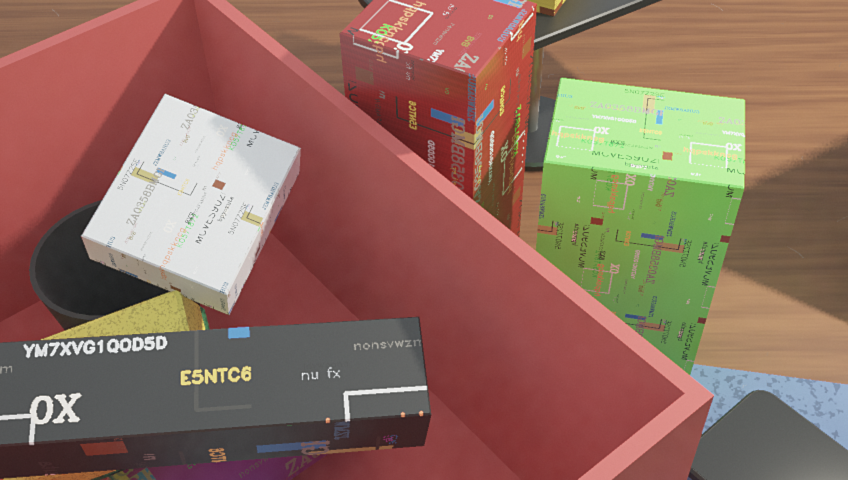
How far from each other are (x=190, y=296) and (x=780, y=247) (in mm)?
387

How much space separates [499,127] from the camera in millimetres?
529

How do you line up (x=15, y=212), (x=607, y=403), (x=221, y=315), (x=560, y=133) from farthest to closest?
(x=221, y=315) > (x=15, y=212) > (x=560, y=133) > (x=607, y=403)

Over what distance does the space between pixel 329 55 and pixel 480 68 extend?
1.229 ft

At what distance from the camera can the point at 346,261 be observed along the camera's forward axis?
0.61 metres

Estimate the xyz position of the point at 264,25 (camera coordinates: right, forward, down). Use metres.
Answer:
(-0.131, 0.861, -0.176)

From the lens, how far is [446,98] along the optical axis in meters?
0.49

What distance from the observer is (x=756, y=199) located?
715mm

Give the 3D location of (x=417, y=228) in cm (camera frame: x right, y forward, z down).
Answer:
(-0.3, 51.6, -0.6)

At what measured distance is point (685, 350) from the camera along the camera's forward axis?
1.868ft

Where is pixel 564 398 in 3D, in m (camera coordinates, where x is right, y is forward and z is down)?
(0.064, 0.481, 0.073)

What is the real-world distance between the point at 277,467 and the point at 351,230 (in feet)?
0.44

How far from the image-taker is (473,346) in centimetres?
53.1

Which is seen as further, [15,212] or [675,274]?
[15,212]

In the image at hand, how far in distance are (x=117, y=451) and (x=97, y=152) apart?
23.0cm

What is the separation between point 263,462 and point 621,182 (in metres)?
0.23

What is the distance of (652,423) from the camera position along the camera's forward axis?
15.45 inches

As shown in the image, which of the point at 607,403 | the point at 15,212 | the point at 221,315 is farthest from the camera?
the point at 221,315

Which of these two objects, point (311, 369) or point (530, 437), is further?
point (530, 437)

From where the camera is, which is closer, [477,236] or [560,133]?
[477,236]

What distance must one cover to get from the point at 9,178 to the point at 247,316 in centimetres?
15.9

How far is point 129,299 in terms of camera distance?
64.3 cm

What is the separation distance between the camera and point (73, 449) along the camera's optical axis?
17.42 inches
